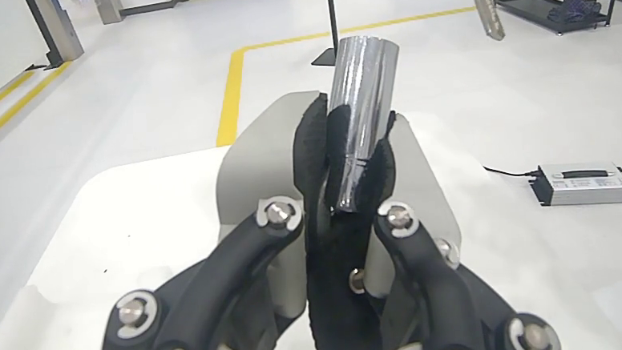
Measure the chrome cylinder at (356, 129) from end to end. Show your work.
Physical size ≈ 4.9 cm
Opposite edges: (345, 211), (369, 37)
Size in pixels = sqrt((369 - 345)^2 + (211 - 37)^2) = 176 px
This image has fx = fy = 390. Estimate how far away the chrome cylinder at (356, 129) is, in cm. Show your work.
Distance = focal length * physical size / size in pixels = 390 * 4.9 / 176 = 10.9 cm
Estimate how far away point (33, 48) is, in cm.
319.4
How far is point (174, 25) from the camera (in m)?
4.14
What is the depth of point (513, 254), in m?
0.40
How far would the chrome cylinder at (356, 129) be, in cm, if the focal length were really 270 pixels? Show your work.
Distance = focal length * physical size / size in pixels = 270 * 4.9 / 176 = 7.5 cm
